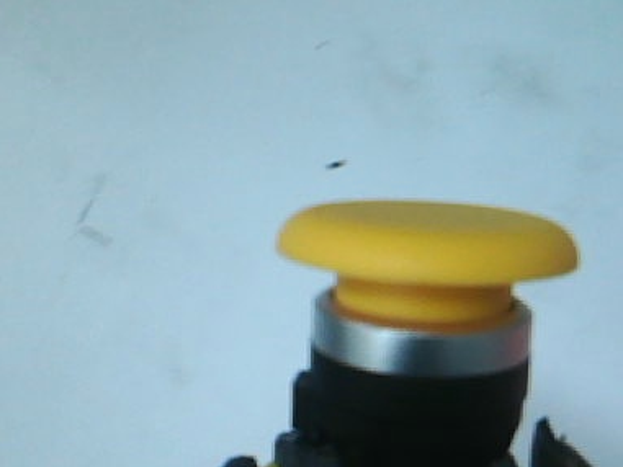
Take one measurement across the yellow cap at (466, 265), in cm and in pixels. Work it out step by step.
Real size ≈ 3.4 cm
Endpoints: (313, 265), (576, 265)
Apparent size = 576 − 313 = 263 px
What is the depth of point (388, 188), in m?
0.348
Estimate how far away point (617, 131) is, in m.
0.335
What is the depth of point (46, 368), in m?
0.357
